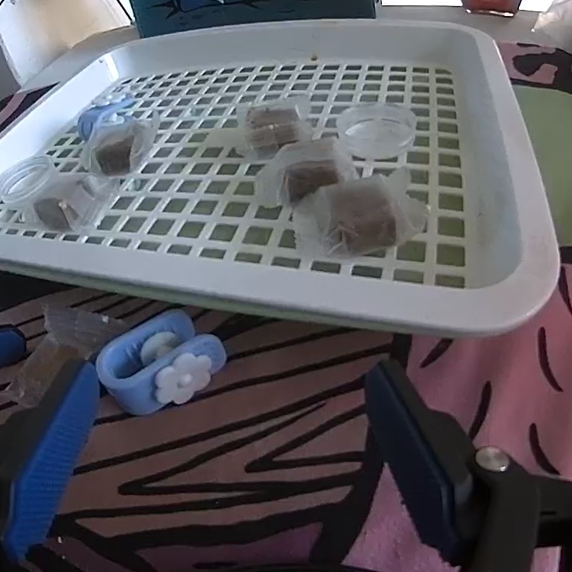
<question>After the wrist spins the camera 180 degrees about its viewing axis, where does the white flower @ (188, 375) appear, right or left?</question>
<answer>Right.</answer>
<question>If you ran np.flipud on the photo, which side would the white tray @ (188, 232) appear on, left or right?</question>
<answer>Left.</answer>
